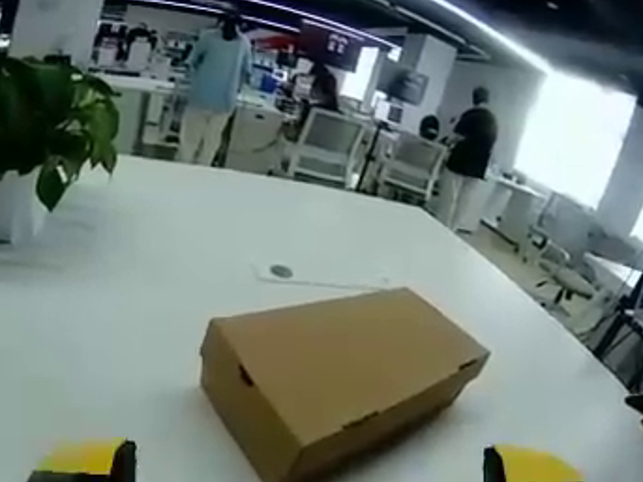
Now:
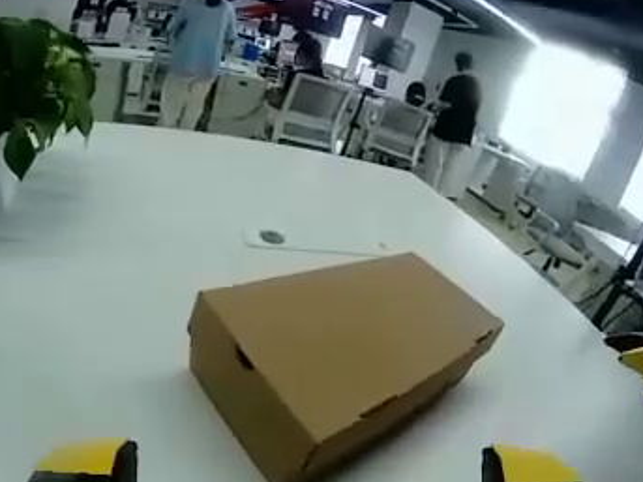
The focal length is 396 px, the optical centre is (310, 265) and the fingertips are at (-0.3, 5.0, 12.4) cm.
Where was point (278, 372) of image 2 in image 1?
[275, 388]
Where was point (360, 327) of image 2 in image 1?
[352, 353]
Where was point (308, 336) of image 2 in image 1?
[304, 359]
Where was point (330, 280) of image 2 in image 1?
[331, 311]
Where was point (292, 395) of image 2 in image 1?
[285, 407]
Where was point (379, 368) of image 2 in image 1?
[365, 388]
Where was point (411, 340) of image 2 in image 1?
[398, 364]
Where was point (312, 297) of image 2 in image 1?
[310, 326]
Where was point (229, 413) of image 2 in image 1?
[234, 426]
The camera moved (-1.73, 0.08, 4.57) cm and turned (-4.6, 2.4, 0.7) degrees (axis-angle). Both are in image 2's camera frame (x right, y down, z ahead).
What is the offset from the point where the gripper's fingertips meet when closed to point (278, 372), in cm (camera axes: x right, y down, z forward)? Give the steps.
In image 1: (275, 388)
Lens distortion: small
Corrected for the turn = (275, 388) rotated by (4.6, -2.4, -0.7) degrees = (260, 355)
Shift in x = 260 - 278 = -18 px
Pixels from centre = 260 - 310 = -50 px
Depth = (focal length · move right - pixels from centre · move ahead) / shift = (396 · (-1.73) - (-50) · 4.57) / (-18) = (-685.08 - (-228.5)) / (-18) = -456.58 / (-18) = 25.4 cm
Right of the camera = (x - centre x) · depth / focal length = (278 - 310) · 25.4 / 396 = -2.1 cm
Down from the camera = (y - centre y) · depth / focal length = (372 - 265) · 25.4 / 396 = 6.9 cm
From the fingertips = (right, down, depth) - fingertips = (-2.1, 6.9, 25.4) - (-0.3, 5.0, 12.4) = (-1.8, 1.9, 13.0) cm
If I closed now, would that point be between the fingertips? no
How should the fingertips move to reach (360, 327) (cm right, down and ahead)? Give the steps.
In image 1: (352, 353)
Lens distortion: small
Corrected for the turn = (352, 353) rotated by (4.6, -2.4, -0.7) degrees = (336, 319)
Shift in x = 336 - 360 = -24 px
Pixels from centre = 336 - 310 = 26 px
Depth = (focal length · move right - pixels from centre · move ahead) / shift = (396 · (-1.73) - 26 · 4.57) / (-24) = (-685.08 - 118.82) / (-24) = -803.9 / (-24) = 33.5 cm
Right of the camera = (x - centre x) · depth / focal length = (360 - 310) · 33.5 / 396 = 4.2 cm
Down from the camera = (y - centre y) · depth / focal length = (327 - 265) · 33.5 / 396 = 5.2 cm
From the fingertips = (right, down, depth) - fingertips = (4.2, 5.2, 33.5) - (-0.3, 5.0, 12.4) = (4.5, 0.2, 21.1) cm
If I closed now, would that point be between the fingertips? no
